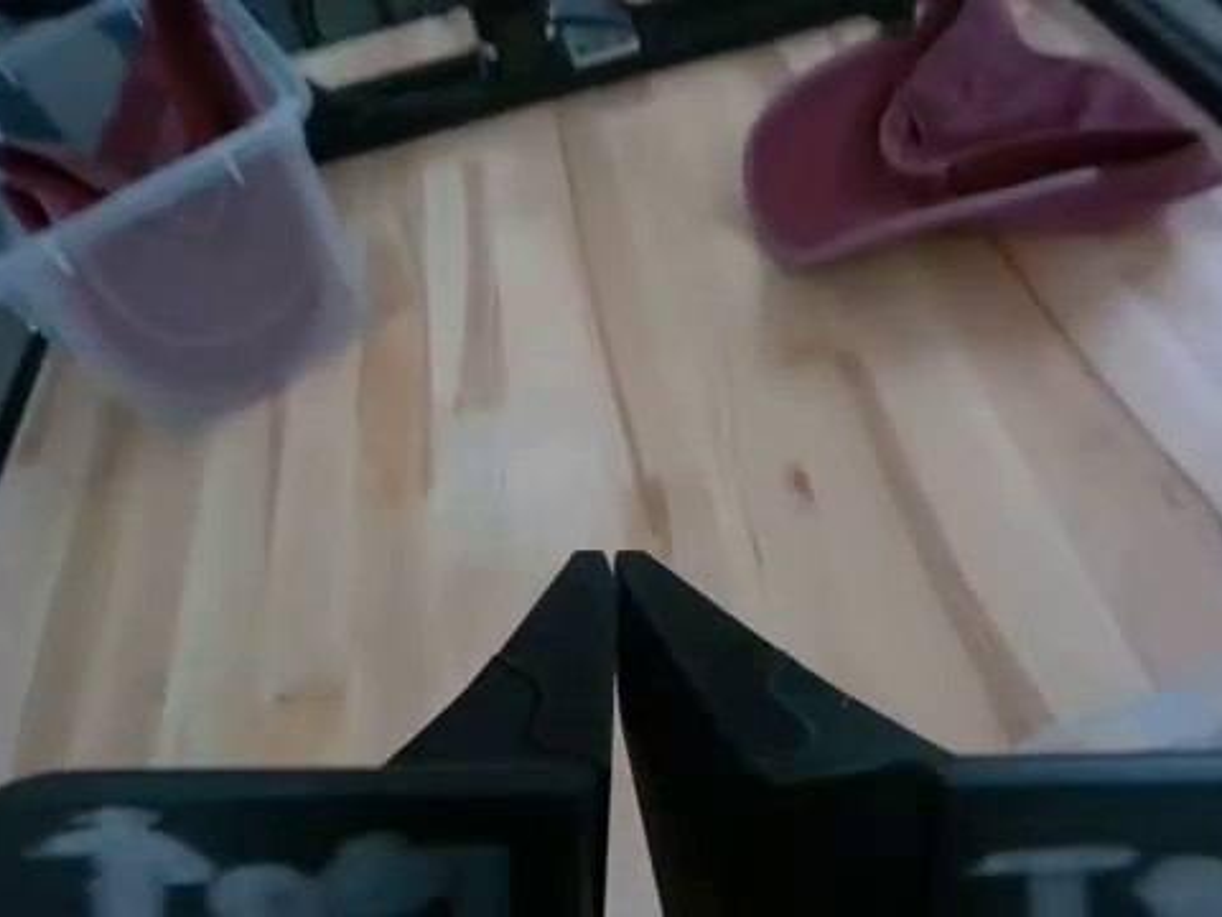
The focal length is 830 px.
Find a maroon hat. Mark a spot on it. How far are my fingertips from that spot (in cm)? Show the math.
Where the fingertips would meet: at (626, 599), depth ≈ 10.9 cm
Maroon hat: at (948, 128), depth ≈ 47.3 cm
Forward = object depth - fingertip depth = 47.3 - 10.9 = 36.4 cm
Right of the fingertips ≈ 22.1 cm
Down from the fingertips ≈ -20.8 cm
Straight-line distance = √(forward² + right² + down²) = √(36.4² + 22.1² + (-20.8)²) = 47.4 cm
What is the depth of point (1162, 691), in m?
0.293
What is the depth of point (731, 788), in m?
0.061
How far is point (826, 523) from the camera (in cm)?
36.2
